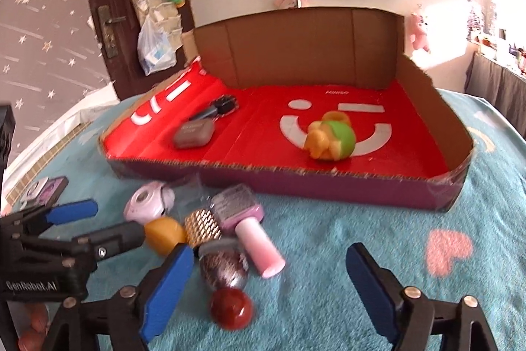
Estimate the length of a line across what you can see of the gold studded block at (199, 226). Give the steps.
Actual size: about 2.5 cm
Edges: (185, 232), (217, 220)
Apparent size = sqrt((217 - 185)^2 + (232 - 220)^2) = 34 px
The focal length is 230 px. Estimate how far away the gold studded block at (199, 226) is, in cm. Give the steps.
Distance = focal length * actual size / apparent size = 230 * 2.5 / 34 = 16.9 cm
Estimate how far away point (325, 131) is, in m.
0.193
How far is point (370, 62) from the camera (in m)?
0.298
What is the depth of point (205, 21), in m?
1.184
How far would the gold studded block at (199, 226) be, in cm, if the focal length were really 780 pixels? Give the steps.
Distance = focal length * actual size / apparent size = 780 * 2.5 / 34 = 57.4 cm
